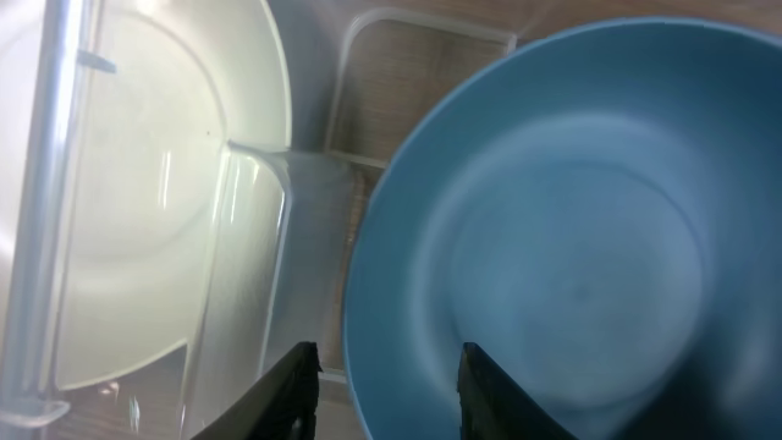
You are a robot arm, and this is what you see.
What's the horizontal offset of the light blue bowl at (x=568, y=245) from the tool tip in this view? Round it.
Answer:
8 cm right
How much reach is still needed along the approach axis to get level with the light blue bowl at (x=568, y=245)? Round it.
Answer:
9 cm
